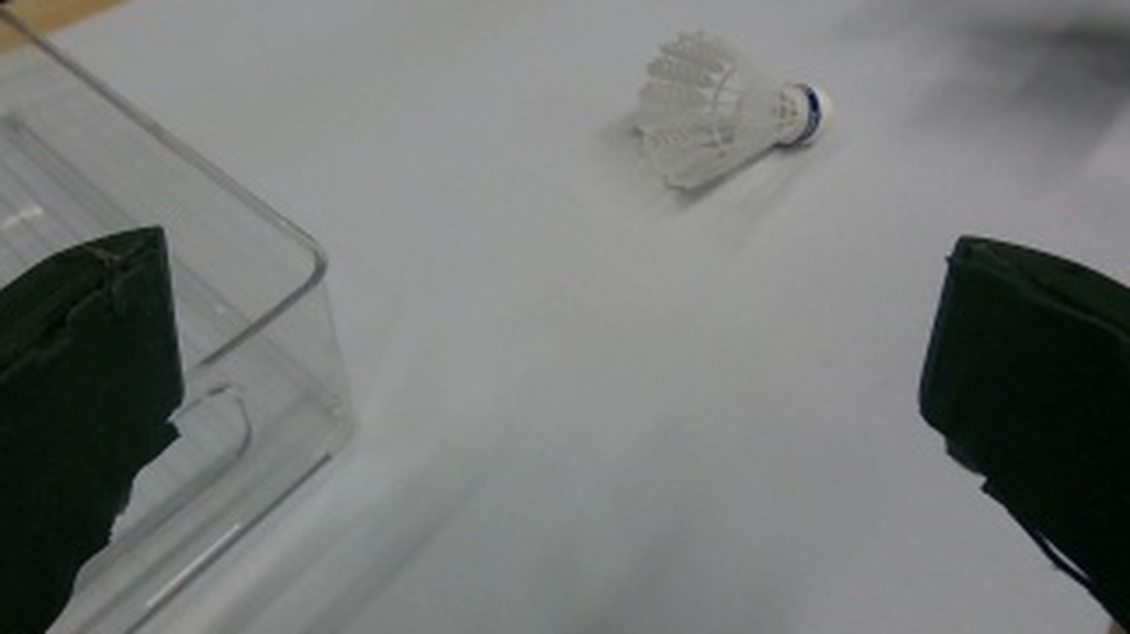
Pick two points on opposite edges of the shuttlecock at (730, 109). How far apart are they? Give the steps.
Physical size ~ 5.6 cm
Endpoints: (700, 32), (750, 159)
Apparent size = sqrt((750 - 700)**2 + (159 - 32)**2) = 136 px
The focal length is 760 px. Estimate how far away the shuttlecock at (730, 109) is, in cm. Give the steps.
Depth = focal length * physical size / apparent size = 760 * 5.6 / 136 = 31.3 cm
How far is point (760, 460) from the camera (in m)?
0.232
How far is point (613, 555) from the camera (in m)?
0.212
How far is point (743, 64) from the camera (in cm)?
29.9
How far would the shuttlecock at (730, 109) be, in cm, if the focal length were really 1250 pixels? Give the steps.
Depth = focal length * physical size / apparent size = 1250 * 5.6 / 136 = 51.5 cm
